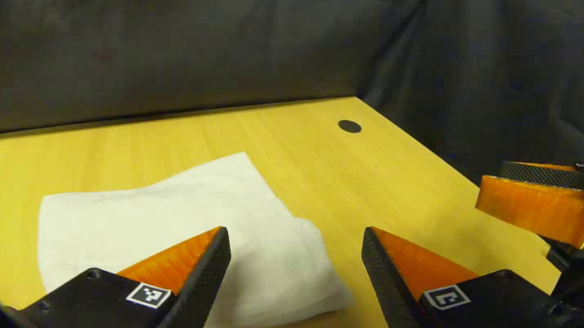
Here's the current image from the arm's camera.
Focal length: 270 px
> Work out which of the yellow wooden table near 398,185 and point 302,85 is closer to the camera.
yellow wooden table near 398,185
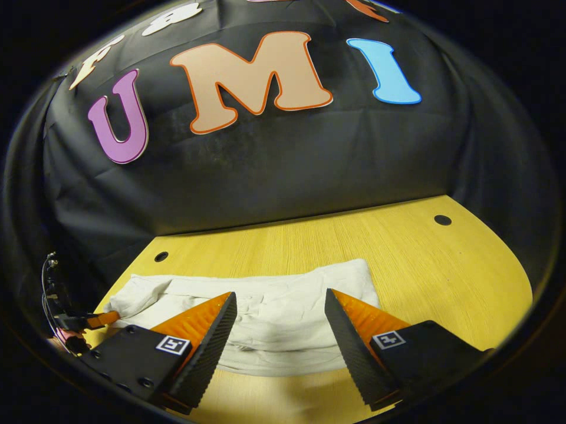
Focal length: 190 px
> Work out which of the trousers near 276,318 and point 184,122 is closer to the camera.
trousers near 276,318
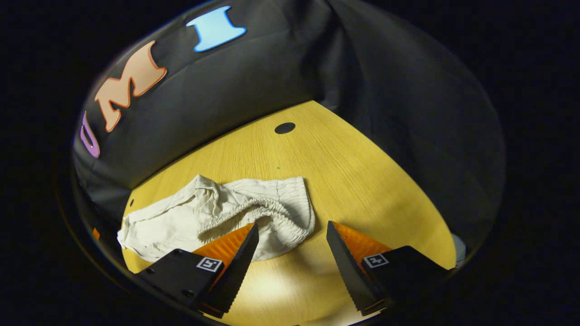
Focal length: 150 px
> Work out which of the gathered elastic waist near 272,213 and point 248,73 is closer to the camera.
gathered elastic waist near 272,213
